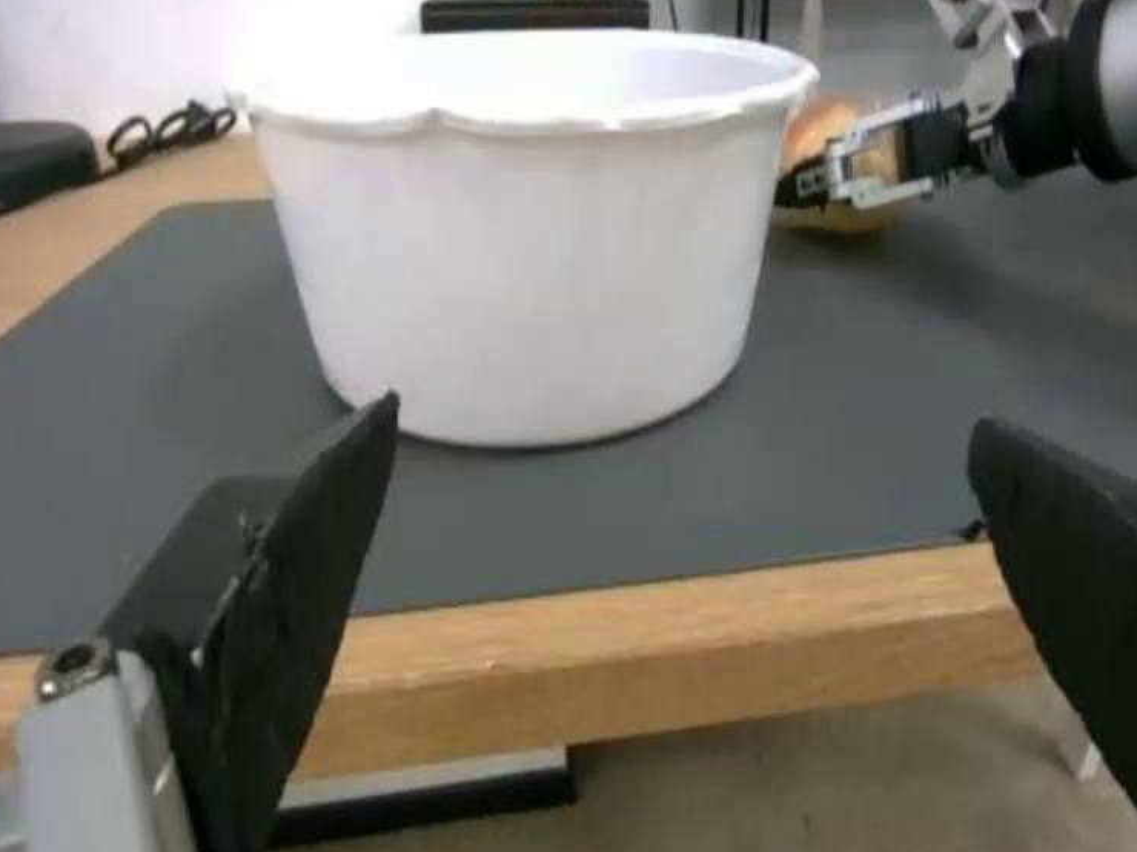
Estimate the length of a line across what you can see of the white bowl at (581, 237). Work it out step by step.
Real size ≈ 17.5 cm
Edges: (287, 242), (764, 235)
Apparent size = √((764 - 287)² + (242 - 235)²) = 477 px
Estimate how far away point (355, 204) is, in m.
0.235
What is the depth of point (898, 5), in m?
2.950
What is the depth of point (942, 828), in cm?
110.4
